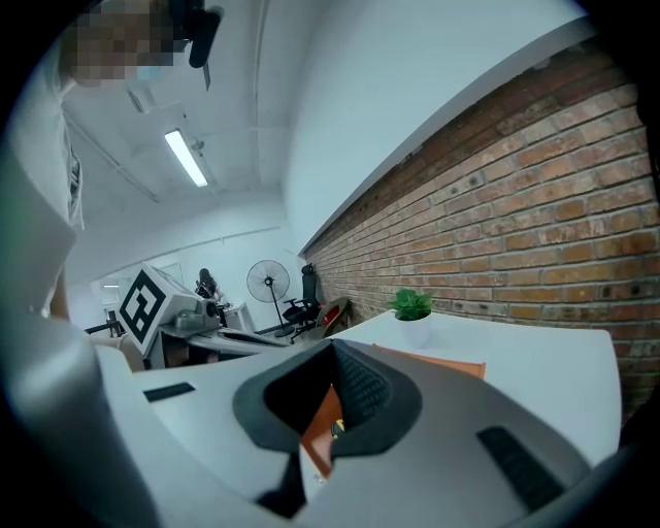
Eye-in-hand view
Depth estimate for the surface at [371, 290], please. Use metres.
1.20 m.
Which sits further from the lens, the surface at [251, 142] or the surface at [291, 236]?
The surface at [291, 236].
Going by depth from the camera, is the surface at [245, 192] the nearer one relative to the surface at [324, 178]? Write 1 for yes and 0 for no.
0
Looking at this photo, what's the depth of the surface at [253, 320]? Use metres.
2.88 m.
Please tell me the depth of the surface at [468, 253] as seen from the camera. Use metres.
0.49 m.
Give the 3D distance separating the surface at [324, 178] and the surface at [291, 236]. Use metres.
2.27 m.
